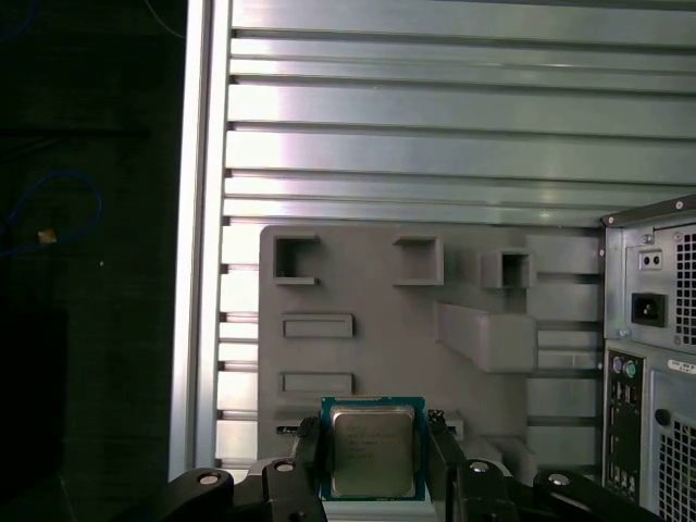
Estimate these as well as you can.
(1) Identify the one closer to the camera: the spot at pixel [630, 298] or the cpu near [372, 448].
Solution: the cpu near [372, 448]
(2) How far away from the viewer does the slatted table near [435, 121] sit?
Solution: around 0.362 m
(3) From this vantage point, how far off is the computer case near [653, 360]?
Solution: around 0.293 m
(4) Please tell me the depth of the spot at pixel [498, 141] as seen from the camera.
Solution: around 0.363 m
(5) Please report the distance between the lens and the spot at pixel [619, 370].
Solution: around 0.330 m
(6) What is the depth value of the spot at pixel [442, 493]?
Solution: around 0.116 m
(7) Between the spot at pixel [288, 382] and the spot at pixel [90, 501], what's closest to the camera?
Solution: the spot at pixel [288, 382]
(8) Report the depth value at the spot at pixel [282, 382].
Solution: around 0.334 m
